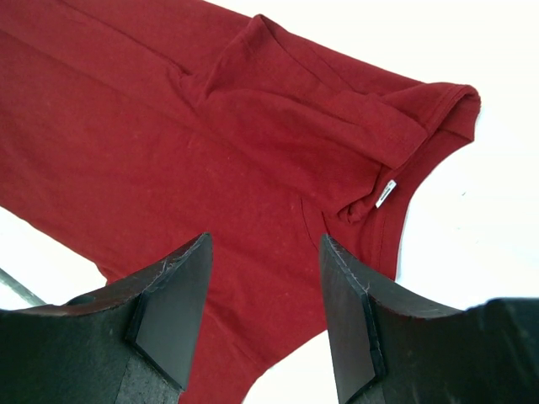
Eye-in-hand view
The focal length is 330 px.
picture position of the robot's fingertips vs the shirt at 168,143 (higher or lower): lower
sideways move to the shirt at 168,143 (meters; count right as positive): -0.109
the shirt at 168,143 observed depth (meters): 0.344
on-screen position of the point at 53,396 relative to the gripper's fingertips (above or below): below
